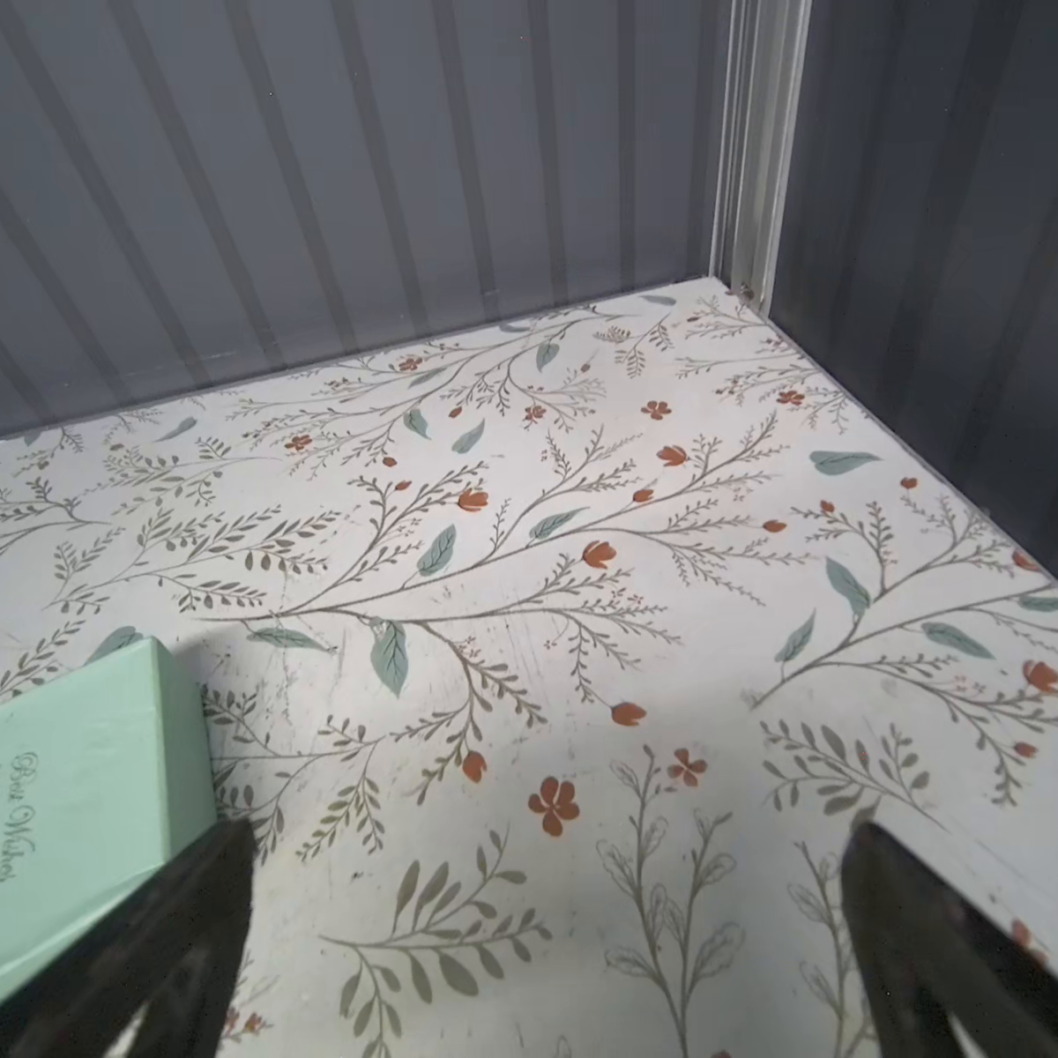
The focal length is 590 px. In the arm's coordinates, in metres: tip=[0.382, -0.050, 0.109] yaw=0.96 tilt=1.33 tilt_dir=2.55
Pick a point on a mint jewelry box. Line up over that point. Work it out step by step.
Mint jewelry box: pixel (16, 821)
Where the gripper would land: (587, 1021)
Error right in the picture ~ -0.168 m
Error up in the picture ~ 0.040 m
Picture right, in the arm's axes = (cos(yaw), sin(yaw)) = (cos(0.96), sin(0.96)) = (0.574, 0.819)
Picture up, in the arm's axes = (-sin(yaw), cos(yaw)) = (-0.819, 0.574)
Move = error right * picture right + error up * picture up = -0.168 * (0.574, 0.819) + 0.040 * (-0.819, 0.574) = (-0.129, -0.115) m
Target = tip + move = (0.382, -0.050) + (-0.129, -0.115) = (0.253, -0.165) m
Length of the move = sqrt((-0.129)**2 + (-0.115)**2) = 0.173 m
Lined up before moving (within 0.02 m)? 0.173 >= 0.02, so no
